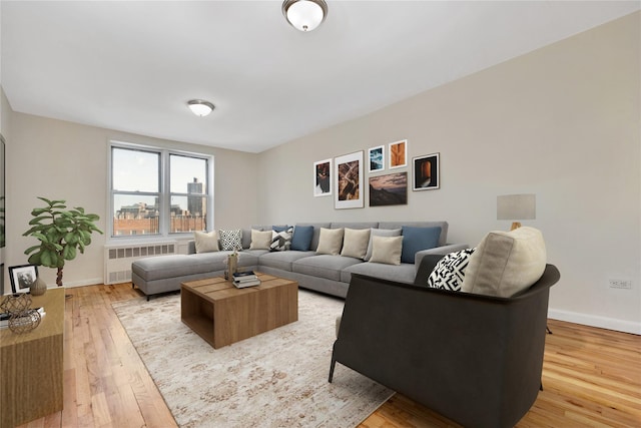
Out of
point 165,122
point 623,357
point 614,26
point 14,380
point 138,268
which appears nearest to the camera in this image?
point 14,380

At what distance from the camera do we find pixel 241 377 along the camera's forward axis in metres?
1.73

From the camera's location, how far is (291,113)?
415cm

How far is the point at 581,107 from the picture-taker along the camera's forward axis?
8.09 ft

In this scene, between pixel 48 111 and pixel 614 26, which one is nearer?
pixel 614 26

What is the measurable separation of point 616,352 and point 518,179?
156cm

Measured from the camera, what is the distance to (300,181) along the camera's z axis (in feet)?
17.7

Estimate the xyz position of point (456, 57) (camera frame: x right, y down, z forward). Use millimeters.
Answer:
(1337, -1539, 2748)

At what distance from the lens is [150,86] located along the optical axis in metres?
3.20

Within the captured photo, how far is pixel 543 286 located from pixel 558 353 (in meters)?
1.38

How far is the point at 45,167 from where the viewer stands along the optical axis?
4.04m

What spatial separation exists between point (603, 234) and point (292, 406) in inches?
111

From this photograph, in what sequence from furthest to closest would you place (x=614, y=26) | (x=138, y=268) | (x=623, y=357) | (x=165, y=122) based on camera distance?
(x=165, y=122) → (x=138, y=268) → (x=614, y=26) → (x=623, y=357)

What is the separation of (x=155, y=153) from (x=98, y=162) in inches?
36.9

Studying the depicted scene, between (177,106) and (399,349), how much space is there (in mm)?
3959

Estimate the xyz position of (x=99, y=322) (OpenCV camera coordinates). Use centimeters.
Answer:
(-215, 105, 271)

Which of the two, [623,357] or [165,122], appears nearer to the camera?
[623,357]

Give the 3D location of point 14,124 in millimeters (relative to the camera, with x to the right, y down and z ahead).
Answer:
(-4198, -1223, 3828)

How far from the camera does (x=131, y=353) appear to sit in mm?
2076

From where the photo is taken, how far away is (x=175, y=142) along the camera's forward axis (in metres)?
5.35

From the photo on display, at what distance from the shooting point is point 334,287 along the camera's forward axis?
3270 mm

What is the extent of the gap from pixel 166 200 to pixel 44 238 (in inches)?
84.2

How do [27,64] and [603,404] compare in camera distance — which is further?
[27,64]
